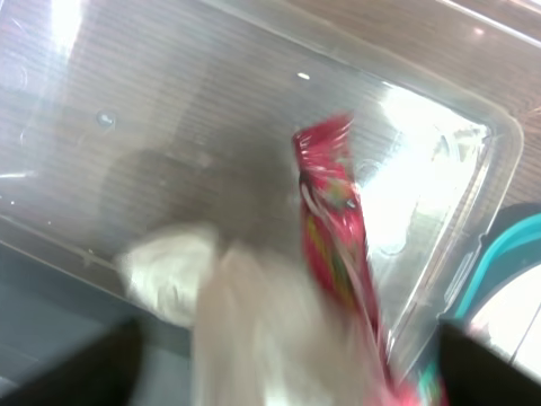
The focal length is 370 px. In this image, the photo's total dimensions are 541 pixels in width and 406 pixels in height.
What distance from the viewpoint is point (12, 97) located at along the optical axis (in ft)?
0.720

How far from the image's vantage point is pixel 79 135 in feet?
0.723

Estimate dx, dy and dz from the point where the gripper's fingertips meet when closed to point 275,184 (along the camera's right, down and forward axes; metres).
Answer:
(-0.002, -0.045, 0.115)

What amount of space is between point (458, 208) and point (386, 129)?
61mm

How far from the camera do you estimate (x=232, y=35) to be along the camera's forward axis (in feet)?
0.665

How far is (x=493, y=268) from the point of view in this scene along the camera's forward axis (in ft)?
0.634

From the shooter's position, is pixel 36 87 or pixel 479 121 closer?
pixel 479 121

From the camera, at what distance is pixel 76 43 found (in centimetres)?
21.4

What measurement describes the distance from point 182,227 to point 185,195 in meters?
0.019

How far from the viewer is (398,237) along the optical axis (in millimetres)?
206

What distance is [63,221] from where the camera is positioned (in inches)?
8.92

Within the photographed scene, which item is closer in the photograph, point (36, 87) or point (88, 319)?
point (88, 319)

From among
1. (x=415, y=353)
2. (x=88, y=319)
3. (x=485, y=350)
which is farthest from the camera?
(x=415, y=353)

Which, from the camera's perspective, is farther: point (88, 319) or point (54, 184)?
point (54, 184)

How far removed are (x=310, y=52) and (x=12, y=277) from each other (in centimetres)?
19.9

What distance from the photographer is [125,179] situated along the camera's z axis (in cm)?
22.0

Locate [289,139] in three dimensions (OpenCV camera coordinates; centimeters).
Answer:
(1.1, -3.6, 20.6)

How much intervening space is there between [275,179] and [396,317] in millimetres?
107

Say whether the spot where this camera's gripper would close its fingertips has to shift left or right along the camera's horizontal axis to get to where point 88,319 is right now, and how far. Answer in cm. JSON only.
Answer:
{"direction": "left", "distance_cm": 9.6}

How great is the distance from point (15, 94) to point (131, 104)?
0.224 feet

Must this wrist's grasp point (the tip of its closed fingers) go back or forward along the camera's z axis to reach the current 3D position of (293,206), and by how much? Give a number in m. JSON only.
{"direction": "forward", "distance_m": 0.115}

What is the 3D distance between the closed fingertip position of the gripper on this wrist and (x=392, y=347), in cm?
14.6

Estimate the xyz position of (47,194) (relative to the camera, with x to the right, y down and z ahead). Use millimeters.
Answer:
(-133, -5, 226)

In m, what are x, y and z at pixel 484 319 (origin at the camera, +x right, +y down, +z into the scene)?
(0.120, 0.066, 0.198)

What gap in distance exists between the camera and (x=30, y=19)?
21.3 cm

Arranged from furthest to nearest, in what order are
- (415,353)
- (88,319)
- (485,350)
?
(415,353)
(88,319)
(485,350)

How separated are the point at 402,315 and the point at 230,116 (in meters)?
0.152
